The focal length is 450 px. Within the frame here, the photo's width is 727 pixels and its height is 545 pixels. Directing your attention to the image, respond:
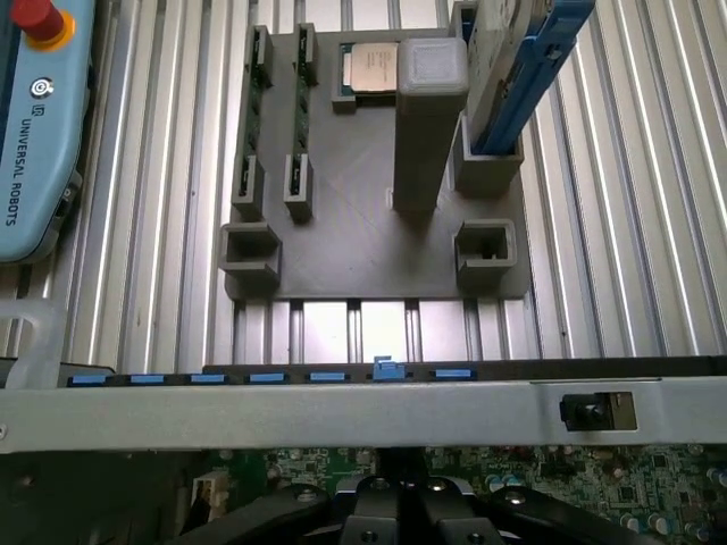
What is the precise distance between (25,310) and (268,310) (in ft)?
0.502

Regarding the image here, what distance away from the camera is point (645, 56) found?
353 millimetres

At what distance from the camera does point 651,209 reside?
319 millimetres

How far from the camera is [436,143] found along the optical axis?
0.226m

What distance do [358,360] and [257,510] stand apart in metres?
0.203

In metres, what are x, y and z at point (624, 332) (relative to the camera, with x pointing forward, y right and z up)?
(0.295, 0.174, -0.036)

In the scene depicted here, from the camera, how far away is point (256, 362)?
0.978 feet

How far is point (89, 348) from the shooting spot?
0.999 ft

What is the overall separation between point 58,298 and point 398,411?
301 millimetres

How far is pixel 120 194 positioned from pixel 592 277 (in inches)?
13.79

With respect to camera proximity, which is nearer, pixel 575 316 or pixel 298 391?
pixel 298 391

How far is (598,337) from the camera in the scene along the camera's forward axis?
0.295 meters

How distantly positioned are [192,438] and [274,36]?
34.0 centimetres

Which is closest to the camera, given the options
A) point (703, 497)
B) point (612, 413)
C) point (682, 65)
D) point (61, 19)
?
point (612, 413)

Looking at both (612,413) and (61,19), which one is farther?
(61,19)

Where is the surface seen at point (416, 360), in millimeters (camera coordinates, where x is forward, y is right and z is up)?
(297, 36, -55)

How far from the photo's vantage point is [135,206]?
336mm

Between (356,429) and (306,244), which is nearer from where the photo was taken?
(356,429)

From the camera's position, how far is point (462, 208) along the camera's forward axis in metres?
0.318

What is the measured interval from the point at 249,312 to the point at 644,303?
26.9cm

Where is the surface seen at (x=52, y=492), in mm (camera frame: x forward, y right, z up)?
(151, -106, -73)

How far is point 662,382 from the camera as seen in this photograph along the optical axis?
0.395 ft

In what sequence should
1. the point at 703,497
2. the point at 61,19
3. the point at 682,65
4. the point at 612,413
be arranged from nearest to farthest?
the point at 612,413 < the point at 703,497 < the point at 61,19 < the point at 682,65
